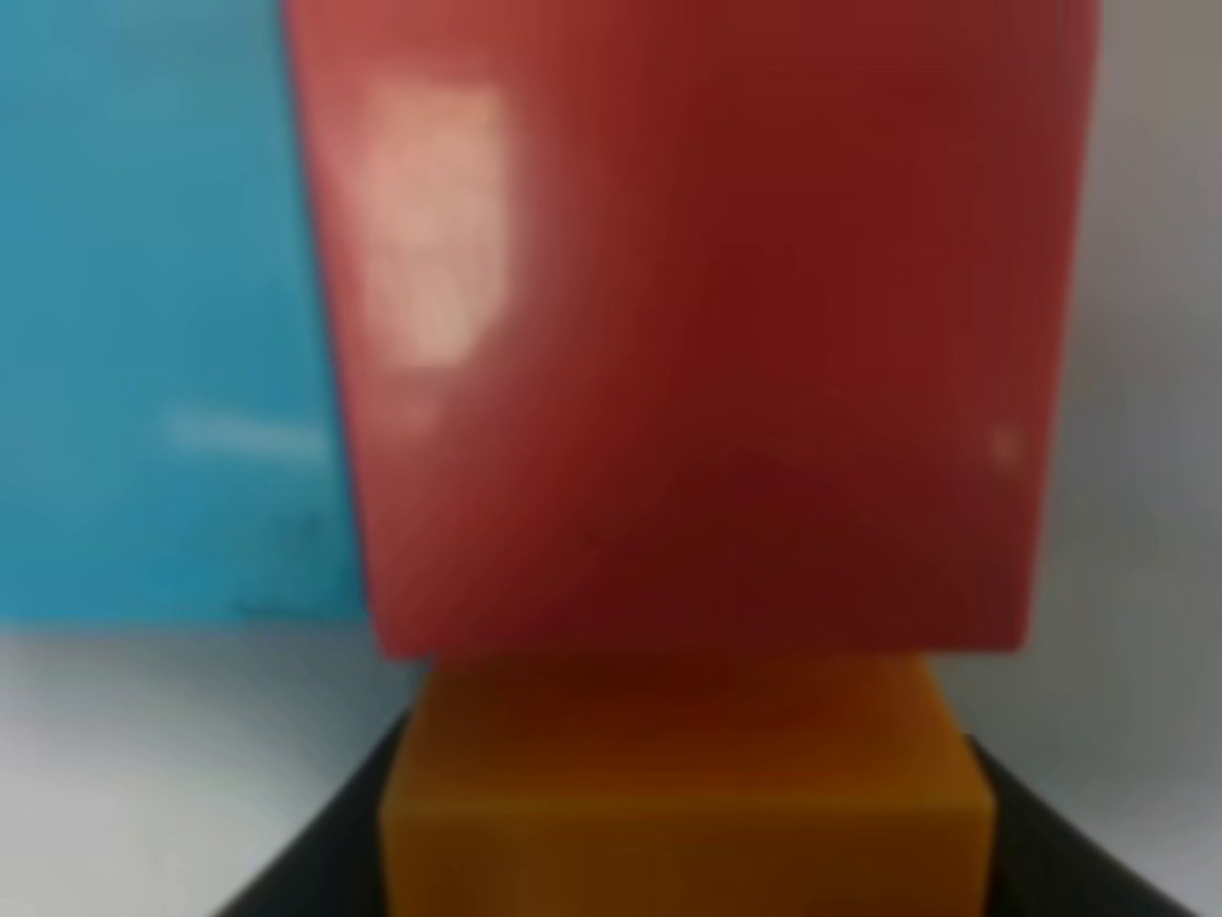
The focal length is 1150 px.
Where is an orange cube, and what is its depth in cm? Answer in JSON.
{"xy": [646, 784], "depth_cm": 8.6}
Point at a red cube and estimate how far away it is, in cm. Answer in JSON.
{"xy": [697, 281], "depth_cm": 6.8}
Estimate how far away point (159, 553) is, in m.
0.075
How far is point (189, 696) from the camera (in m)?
0.123
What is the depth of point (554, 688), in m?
0.097
